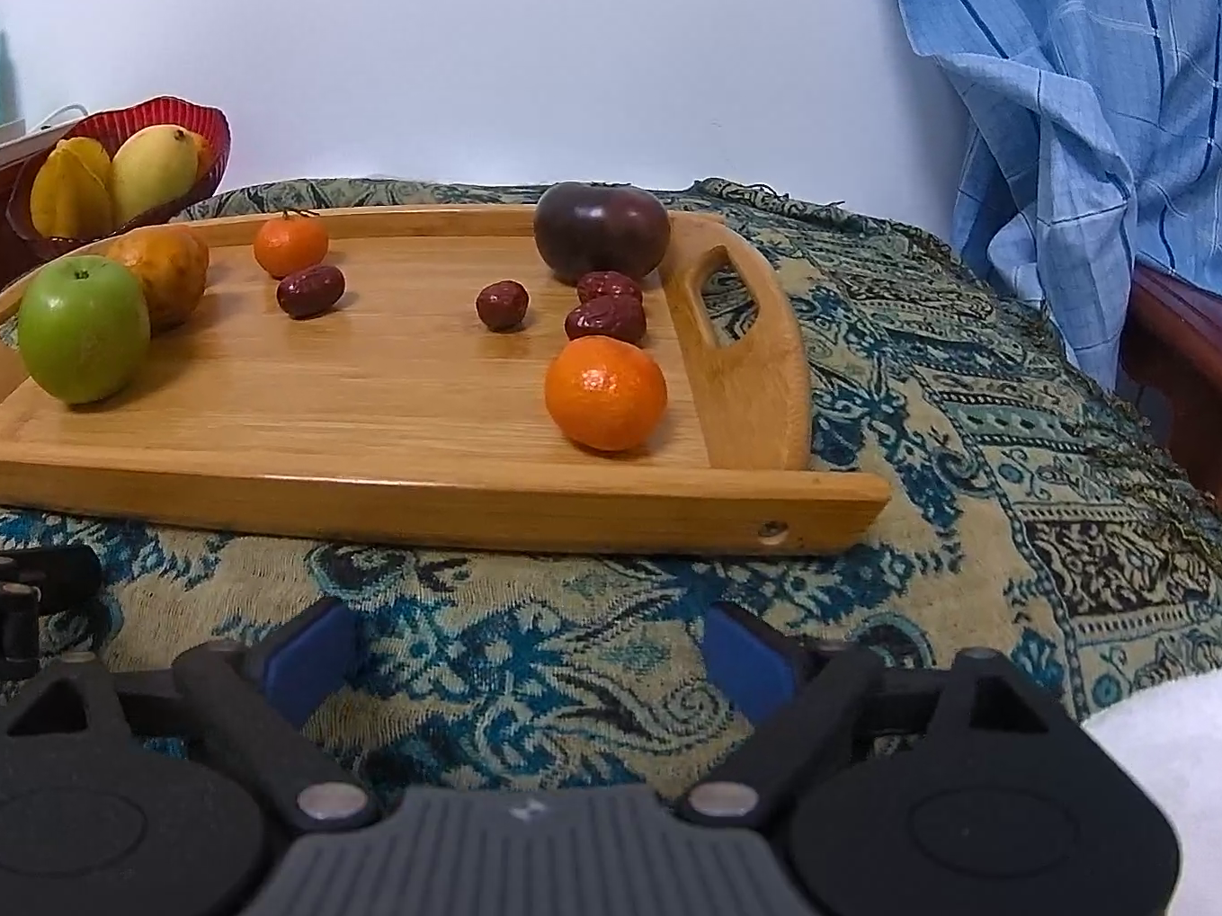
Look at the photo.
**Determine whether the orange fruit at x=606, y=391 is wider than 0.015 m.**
yep

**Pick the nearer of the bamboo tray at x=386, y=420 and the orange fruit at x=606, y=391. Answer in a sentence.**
Weighing the bamboo tray at x=386, y=420 against the orange fruit at x=606, y=391 for camera distance, the nearer is the orange fruit.

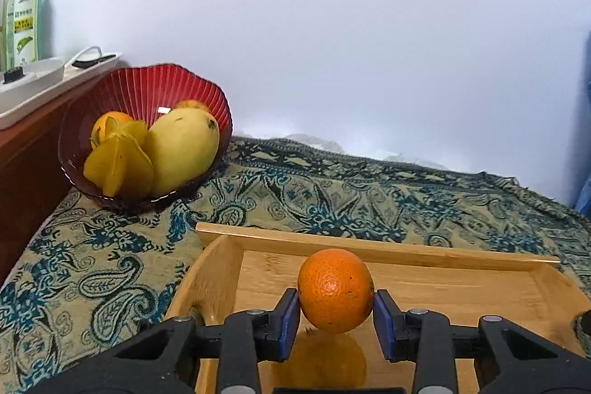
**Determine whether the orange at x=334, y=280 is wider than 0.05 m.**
nope

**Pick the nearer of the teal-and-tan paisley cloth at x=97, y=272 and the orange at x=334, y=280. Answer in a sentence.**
Weighing the teal-and-tan paisley cloth at x=97, y=272 against the orange at x=334, y=280 for camera distance, the nearer is the orange.

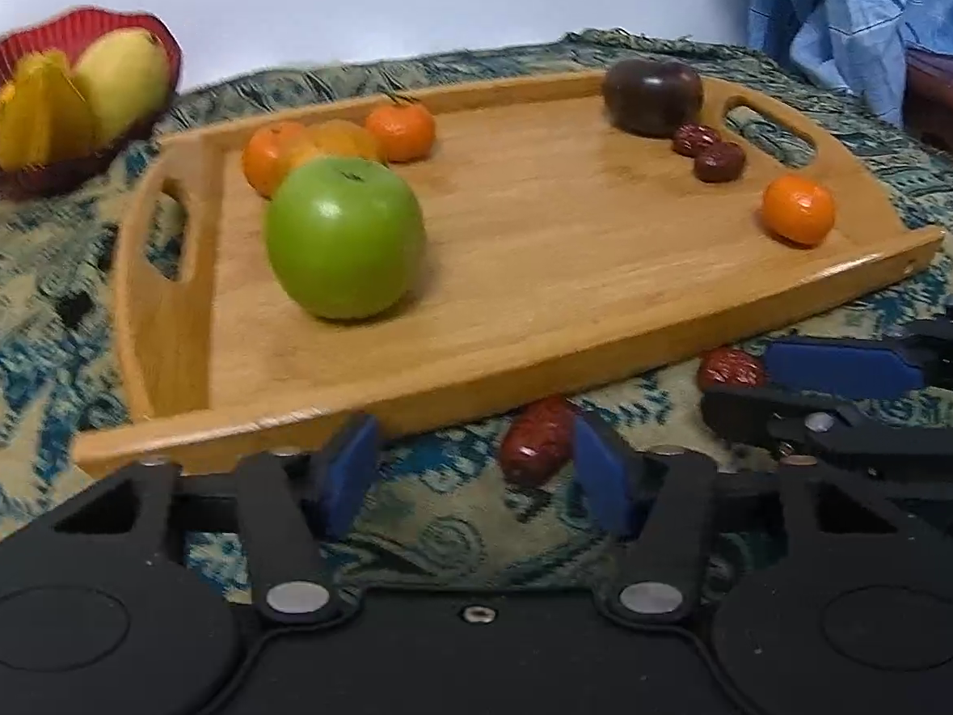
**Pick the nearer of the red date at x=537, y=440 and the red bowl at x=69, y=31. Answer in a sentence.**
Weighing the red date at x=537, y=440 against the red bowl at x=69, y=31 for camera distance, the nearer is the red date.

